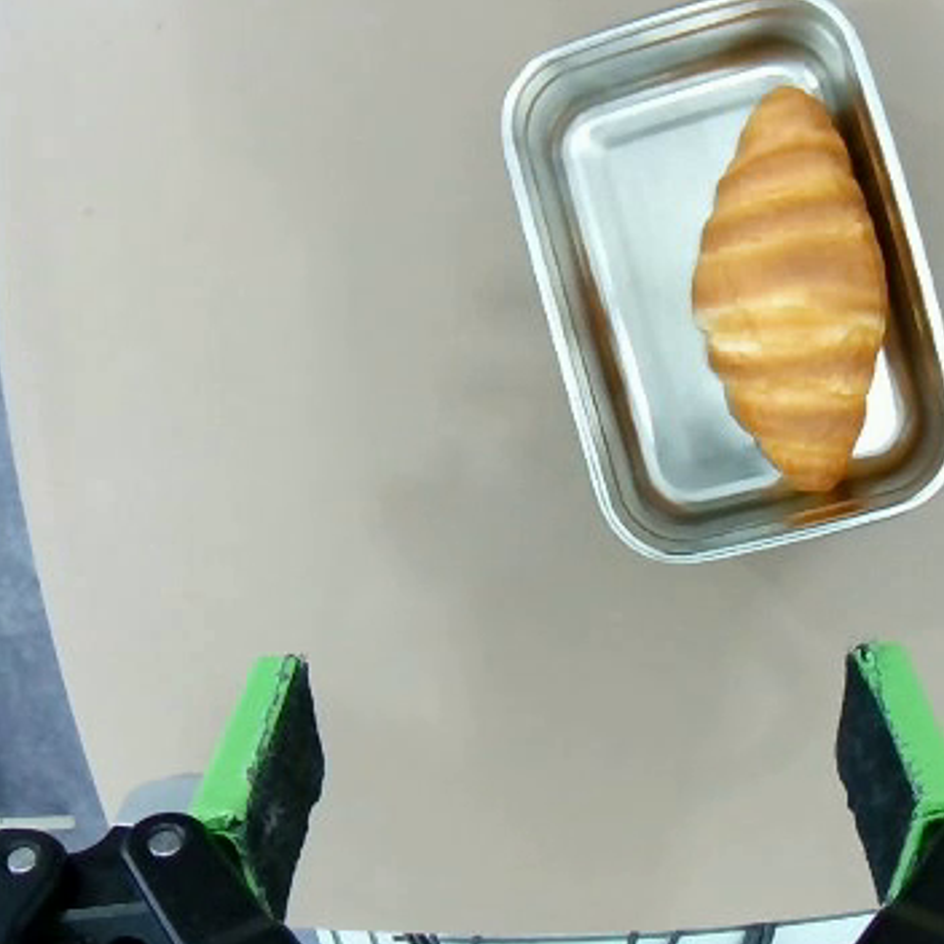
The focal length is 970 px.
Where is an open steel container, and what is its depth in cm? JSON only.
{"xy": [575, 325], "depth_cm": 34.5}
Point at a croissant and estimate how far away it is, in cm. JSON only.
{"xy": [789, 277], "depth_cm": 32.3}
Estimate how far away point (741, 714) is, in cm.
38.5
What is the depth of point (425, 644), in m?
0.414
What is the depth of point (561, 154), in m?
0.369
